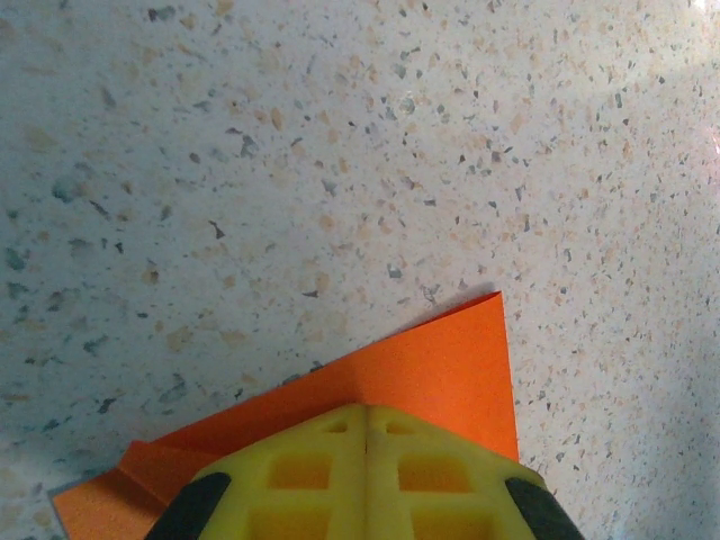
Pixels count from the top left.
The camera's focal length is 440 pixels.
**Question:** Distance of the flat paper near x=450, y=360 from the lens (mm)?
**Answer:** The flat paper near x=450, y=360 sits about 106 millimeters away.

**Question:** Find the real distance, not the image one, between the flat paper near x=450, y=360 and the spot at x=154, y=19. Give it in mm.
**Answer:** Approximately 89 millimeters.

**Question:** Distance of the spot at x=154, y=19 from the lens (mm)?
**Answer:** Roughly 65 millimeters.

**Question:** What's the depth of the spot at x=61, y=505 in this frame (mm)?
**Answer:** Estimated at 66 millimeters.

**Question:** Checking: how far is the spot at x=344, y=273 from my camera right now (mm)?
**Answer:** Its depth is about 88 millimeters.

**Question:** Say the depth of the spot at x=396, y=93. Give it in mm.
**Answer:** Around 90 millimeters.

**Question:** If I'm looking through this camera, how far away is the spot at x=291, y=246 (mm)?
**Answer:** Looks like 81 millimeters.

